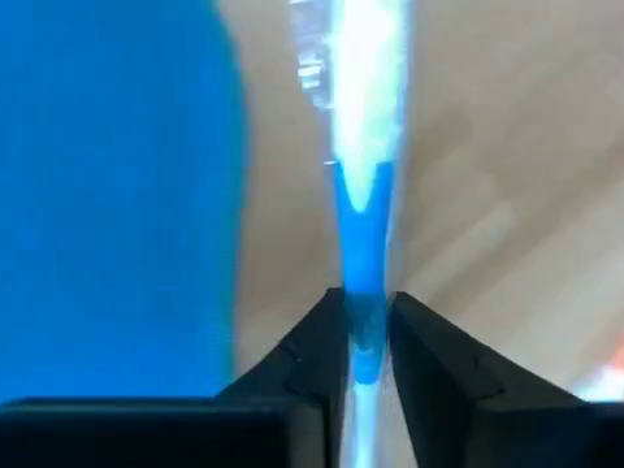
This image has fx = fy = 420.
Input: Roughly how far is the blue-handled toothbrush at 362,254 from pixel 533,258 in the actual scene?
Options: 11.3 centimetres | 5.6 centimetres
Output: 5.6 centimetres
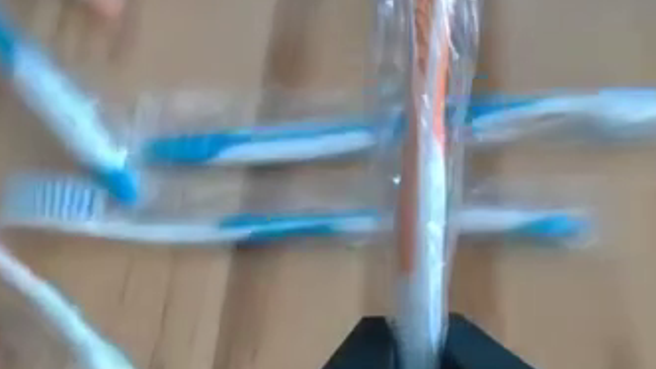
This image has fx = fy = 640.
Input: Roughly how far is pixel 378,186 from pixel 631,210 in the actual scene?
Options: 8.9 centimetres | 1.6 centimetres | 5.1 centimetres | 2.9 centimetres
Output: 8.9 centimetres
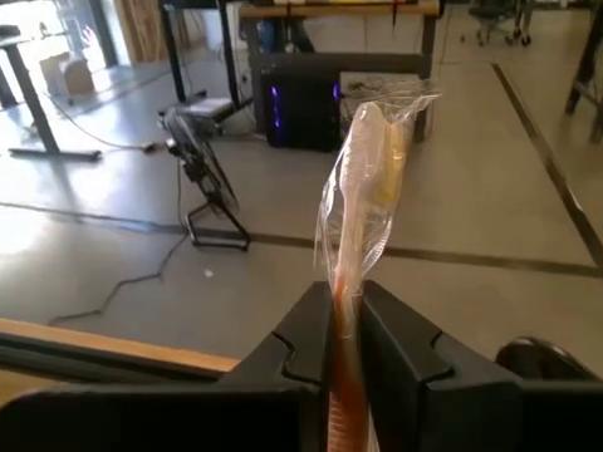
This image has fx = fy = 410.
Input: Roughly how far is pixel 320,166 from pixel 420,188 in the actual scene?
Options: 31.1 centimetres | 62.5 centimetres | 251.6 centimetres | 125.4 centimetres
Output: 62.5 centimetres
